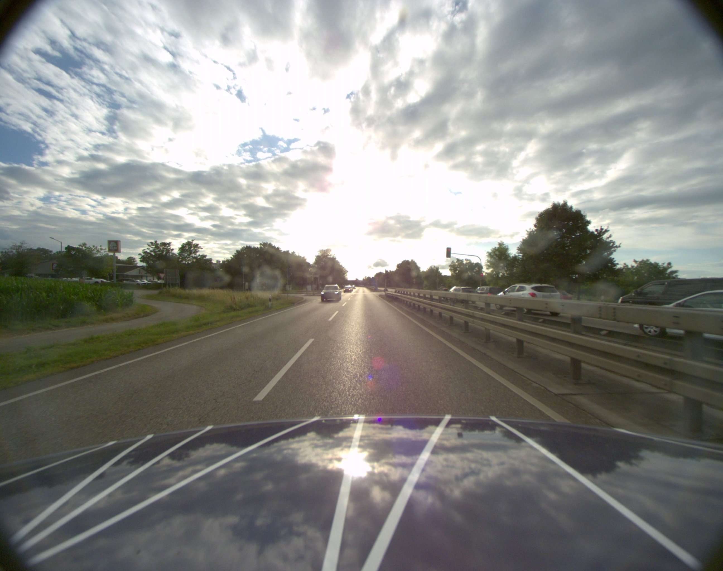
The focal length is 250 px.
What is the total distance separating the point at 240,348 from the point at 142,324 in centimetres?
1096

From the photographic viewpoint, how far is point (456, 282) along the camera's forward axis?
251 ft

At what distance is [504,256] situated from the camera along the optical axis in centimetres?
3655

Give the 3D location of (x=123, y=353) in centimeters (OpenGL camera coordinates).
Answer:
(-631, -172, -670)

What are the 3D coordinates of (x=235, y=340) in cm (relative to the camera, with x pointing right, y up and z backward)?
(-411, -167, -816)

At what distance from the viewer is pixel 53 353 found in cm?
762

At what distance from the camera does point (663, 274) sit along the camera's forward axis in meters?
59.4

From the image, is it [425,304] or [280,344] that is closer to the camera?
[280,344]

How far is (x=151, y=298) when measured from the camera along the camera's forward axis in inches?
1225

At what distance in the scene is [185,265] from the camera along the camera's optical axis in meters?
59.2

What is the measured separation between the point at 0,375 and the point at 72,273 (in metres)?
62.9

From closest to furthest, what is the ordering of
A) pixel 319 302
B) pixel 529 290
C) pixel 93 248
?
1. pixel 529 290
2. pixel 319 302
3. pixel 93 248

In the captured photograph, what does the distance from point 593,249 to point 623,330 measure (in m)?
34.3

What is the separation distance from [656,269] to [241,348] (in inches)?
3486

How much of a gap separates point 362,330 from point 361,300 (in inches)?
631

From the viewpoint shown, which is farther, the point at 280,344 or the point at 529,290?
the point at 529,290

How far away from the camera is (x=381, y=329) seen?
936cm

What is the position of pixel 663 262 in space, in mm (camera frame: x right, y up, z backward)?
(72415, 6236, -61241)

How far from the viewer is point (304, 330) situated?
9561 millimetres

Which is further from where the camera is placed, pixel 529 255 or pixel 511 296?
pixel 529 255

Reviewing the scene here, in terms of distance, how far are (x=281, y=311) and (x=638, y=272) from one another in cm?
8512

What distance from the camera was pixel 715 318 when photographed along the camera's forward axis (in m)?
6.13

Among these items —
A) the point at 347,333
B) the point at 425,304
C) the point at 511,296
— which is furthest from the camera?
the point at 511,296
